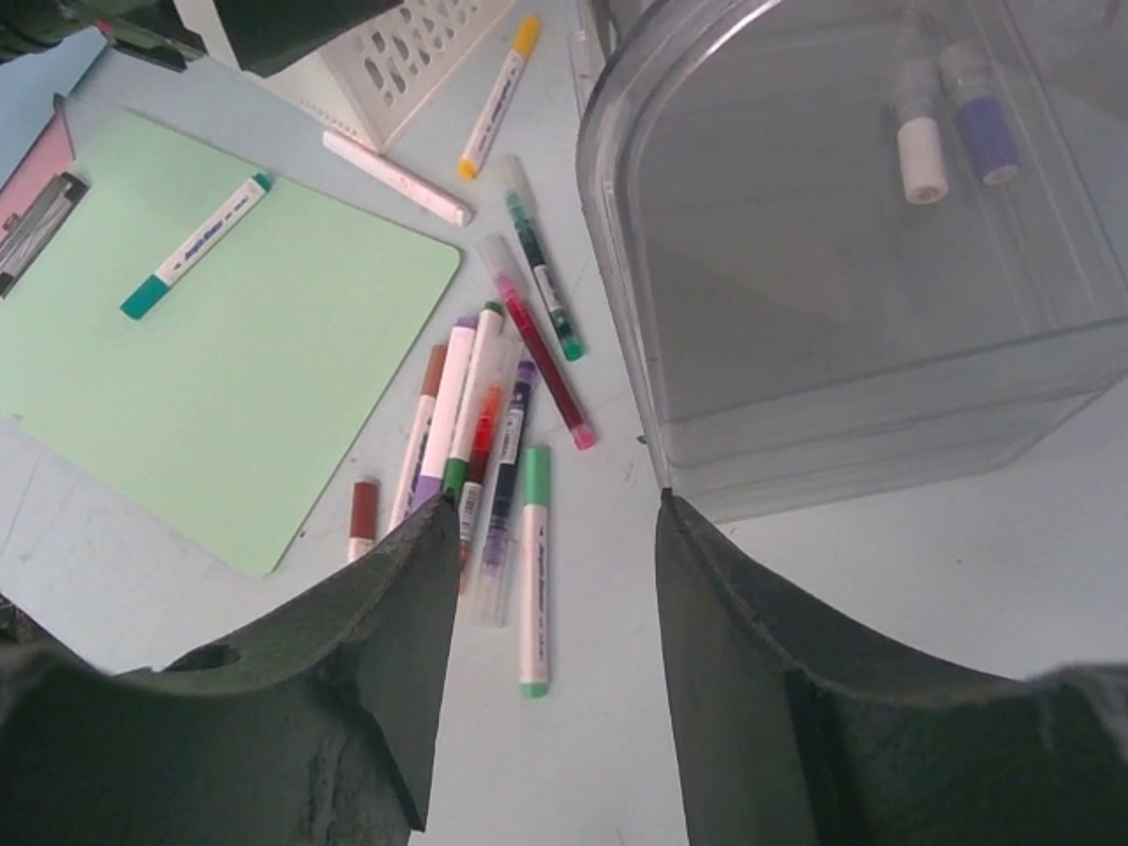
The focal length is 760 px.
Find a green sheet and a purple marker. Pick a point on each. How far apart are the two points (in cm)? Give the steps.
Green sheet: pixel (207, 400), depth: about 44.9 cm
Purple marker: pixel (460, 342), depth: about 41.9 cm
Gap in the image plane: about 15.8 cm
Depth gap = 44.9 - 41.9 = 3.0 cm
Total distance = sqrt(gap in the image plane^2 + depth gap^2) = sqrt(15.8^2 + 3.0^2) = 16.1 cm
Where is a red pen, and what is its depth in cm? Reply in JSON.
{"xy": [492, 245], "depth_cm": 44.6}
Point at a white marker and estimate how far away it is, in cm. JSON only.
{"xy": [383, 171], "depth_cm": 47.1}
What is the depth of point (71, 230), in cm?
51.0
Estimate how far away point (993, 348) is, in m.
0.23
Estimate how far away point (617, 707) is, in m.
0.36
